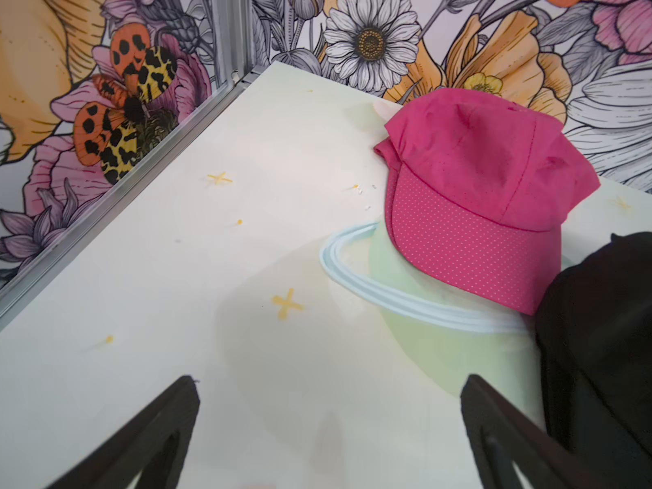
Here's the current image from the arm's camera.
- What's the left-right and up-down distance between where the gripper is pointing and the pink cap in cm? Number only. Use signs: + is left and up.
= (-13.7, +2.2)
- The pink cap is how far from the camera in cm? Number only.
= 24.0
